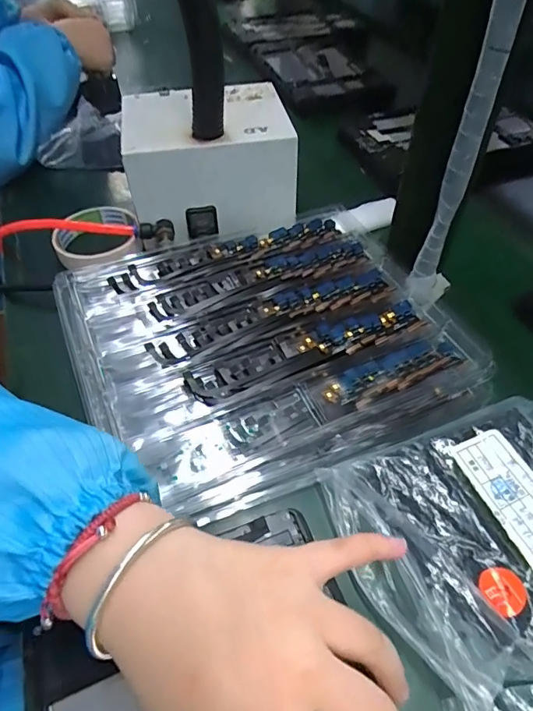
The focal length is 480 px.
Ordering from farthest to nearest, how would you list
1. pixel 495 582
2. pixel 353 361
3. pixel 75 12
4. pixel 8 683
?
pixel 75 12, pixel 8 683, pixel 353 361, pixel 495 582

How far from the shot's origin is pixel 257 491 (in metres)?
0.303

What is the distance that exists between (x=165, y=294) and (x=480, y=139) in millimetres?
253

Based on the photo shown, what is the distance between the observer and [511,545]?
28.0cm

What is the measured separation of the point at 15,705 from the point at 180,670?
31.2cm

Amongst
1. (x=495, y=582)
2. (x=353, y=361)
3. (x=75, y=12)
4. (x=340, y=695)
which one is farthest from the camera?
(x=75, y=12)

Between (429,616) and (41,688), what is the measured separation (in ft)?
0.670

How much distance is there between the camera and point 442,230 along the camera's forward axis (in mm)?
375

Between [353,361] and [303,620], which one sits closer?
[303,620]

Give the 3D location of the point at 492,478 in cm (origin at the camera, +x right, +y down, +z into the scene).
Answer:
(14.3, 7.7, 30.2)

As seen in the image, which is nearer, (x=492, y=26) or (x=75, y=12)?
(x=492, y=26)

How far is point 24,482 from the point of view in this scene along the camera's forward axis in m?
0.196

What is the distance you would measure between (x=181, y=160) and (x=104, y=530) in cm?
34.3

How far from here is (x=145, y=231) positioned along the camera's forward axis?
461mm

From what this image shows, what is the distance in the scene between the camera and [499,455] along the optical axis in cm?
30.8

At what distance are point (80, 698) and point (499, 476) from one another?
0.261 m

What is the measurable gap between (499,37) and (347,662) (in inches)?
13.13

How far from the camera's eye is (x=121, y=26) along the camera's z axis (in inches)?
40.23

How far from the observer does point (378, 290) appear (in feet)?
1.278

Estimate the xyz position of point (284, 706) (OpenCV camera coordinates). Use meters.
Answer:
(0.006, 0.125, 0.171)

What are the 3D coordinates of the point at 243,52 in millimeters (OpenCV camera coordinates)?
(-39, -513, 811)

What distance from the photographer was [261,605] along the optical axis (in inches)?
7.16

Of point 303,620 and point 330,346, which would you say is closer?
point 303,620
